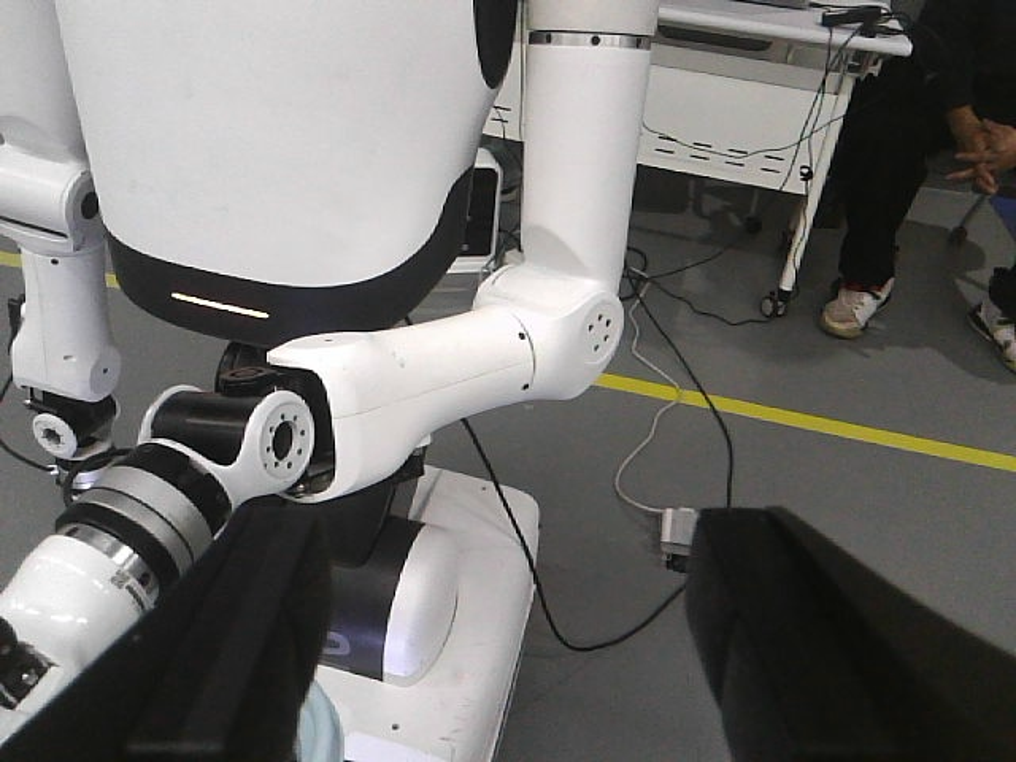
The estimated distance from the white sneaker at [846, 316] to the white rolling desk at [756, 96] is 66 cm.
